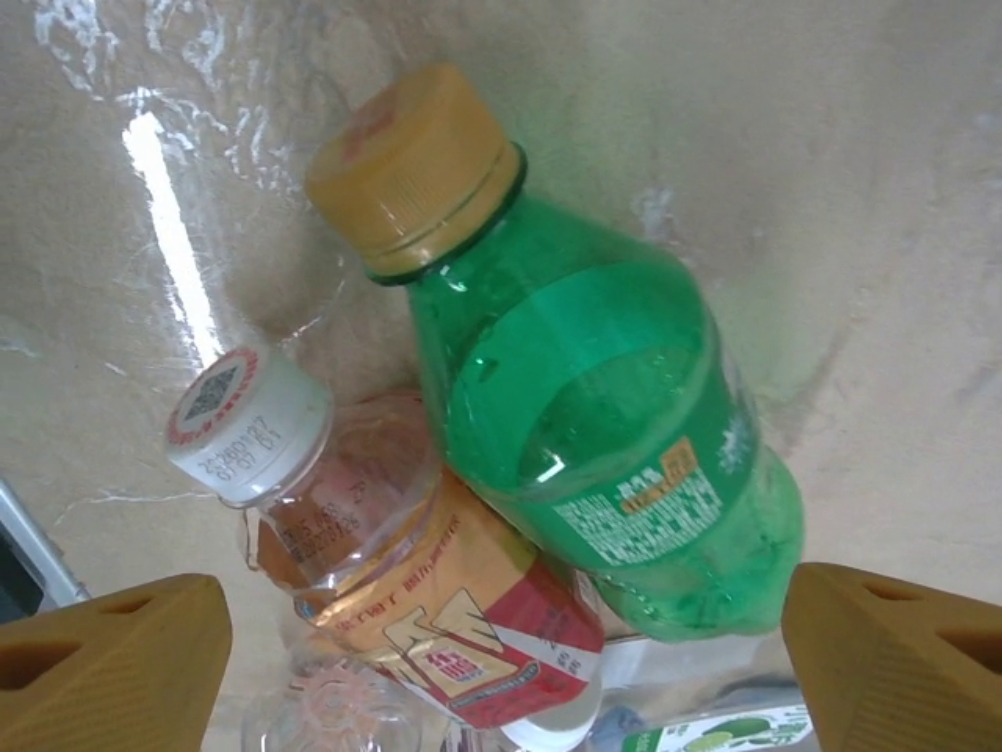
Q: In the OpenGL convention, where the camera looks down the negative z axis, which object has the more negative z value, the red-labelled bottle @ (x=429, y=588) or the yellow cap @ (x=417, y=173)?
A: the red-labelled bottle
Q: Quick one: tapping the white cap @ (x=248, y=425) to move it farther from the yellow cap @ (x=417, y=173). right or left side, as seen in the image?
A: right
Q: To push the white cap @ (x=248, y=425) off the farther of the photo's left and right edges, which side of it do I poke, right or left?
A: left
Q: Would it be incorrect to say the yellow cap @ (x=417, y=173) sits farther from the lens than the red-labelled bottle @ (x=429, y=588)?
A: yes
